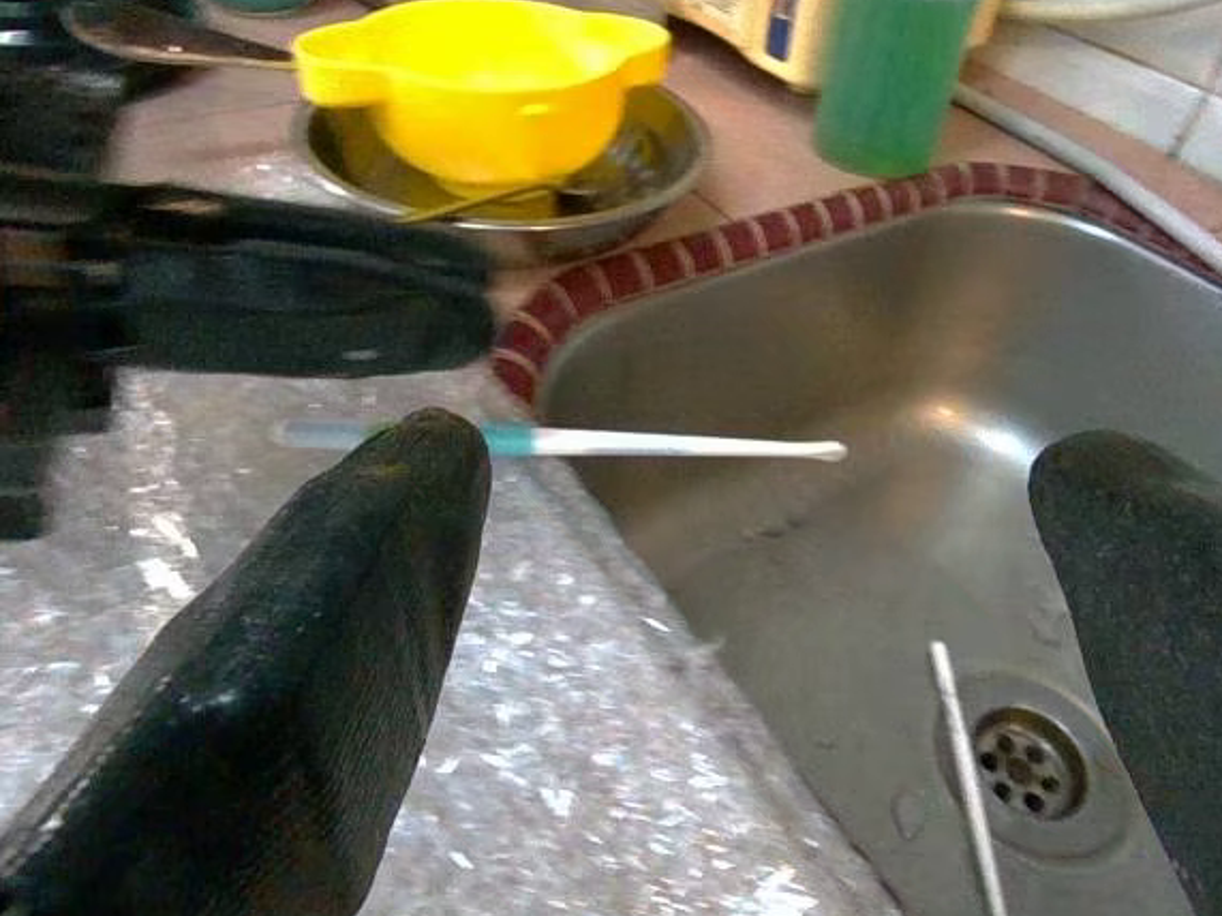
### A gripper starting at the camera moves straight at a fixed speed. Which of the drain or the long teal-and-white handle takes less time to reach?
the long teal-and-white handle

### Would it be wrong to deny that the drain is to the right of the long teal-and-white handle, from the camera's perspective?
yes

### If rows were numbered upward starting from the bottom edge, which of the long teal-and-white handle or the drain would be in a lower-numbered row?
the drain

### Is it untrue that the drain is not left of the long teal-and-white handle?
no

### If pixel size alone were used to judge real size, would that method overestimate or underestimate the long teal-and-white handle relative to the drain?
overestimate

